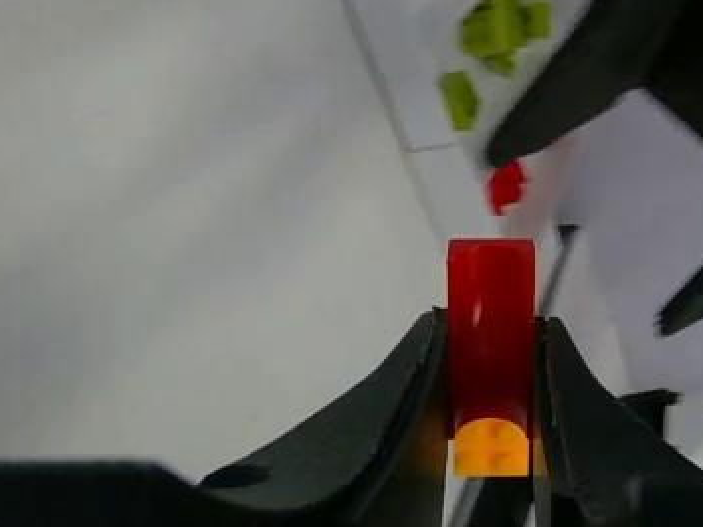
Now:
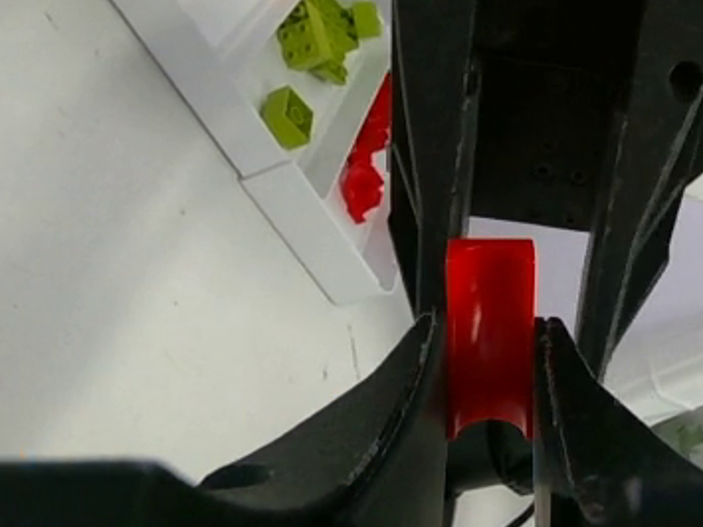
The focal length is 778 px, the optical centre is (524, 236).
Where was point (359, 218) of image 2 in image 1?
[498, 211]
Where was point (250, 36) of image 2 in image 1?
[437, 17]
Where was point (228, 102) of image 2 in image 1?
[412, 74]
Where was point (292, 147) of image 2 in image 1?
[459, 129]
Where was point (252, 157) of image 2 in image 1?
[424, 131]
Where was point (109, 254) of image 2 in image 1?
[287, 201]
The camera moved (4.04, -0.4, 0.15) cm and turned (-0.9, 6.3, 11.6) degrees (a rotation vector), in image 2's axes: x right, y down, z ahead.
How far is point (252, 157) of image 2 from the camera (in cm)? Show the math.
In image 1: (424, 131)
Lens distortion: small
Without the rotation = (424, 131) rotated by (0.9, -6.3, -11.6) degrees = (315, 148)
Shift in x = 315 − 252 = 63 px
Pixels from centre = 315 − 524 = -209 px
Depth = (focal length × move right − pixels from centre × move ahead) ÷ shift = (778 × 4.04 − (-209) × 0.15) ÷ 63 = (3143.12 − (-31.35)) ÷ 63 = 3174.47 ÷ 63 = 50.4 cm
